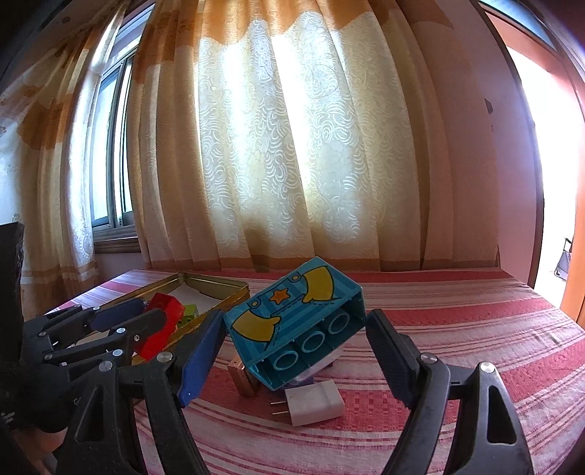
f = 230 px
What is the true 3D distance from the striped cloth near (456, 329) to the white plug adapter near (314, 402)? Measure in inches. Roughly 9.4 inches
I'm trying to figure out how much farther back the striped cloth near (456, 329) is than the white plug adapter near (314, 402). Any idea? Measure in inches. Roughly 3.5 inches
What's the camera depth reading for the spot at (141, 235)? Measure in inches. Roughly 24.6 inches
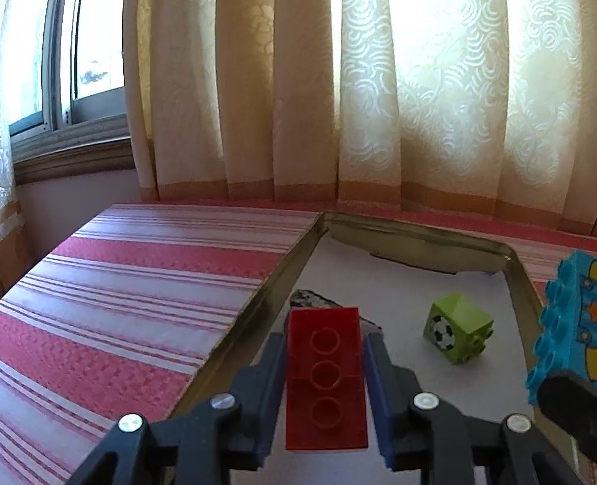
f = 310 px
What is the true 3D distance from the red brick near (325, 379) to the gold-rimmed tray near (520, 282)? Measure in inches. Roughly 8.2 inches
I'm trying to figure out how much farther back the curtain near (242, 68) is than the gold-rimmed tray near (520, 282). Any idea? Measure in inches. Roughly 5.7 inches
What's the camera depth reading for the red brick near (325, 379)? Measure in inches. Roughly 4.5 inches
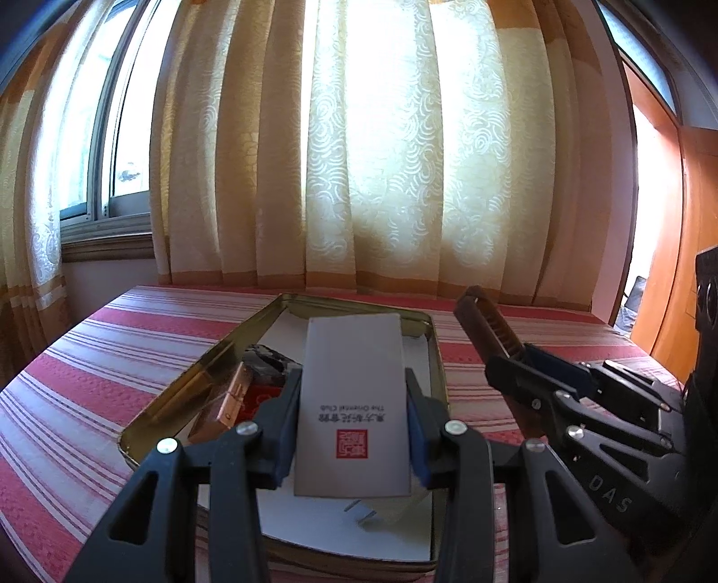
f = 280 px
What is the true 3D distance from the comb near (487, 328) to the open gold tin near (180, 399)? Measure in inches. Roughly 8.6 inches
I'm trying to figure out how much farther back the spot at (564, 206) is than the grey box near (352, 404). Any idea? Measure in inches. Roughly 13.3 inches
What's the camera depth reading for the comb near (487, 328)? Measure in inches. Roughly 5.5 inches
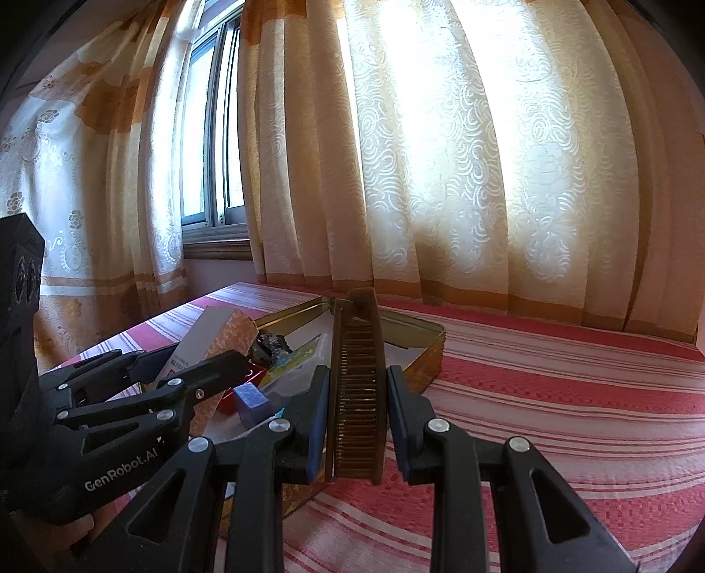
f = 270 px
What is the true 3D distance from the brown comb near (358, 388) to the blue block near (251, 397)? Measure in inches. Roughly 5.0 inches
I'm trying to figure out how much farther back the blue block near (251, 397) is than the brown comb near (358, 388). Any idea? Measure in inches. Roughly 3.4 inches
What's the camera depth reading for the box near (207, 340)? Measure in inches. Roughly 5.2 inches
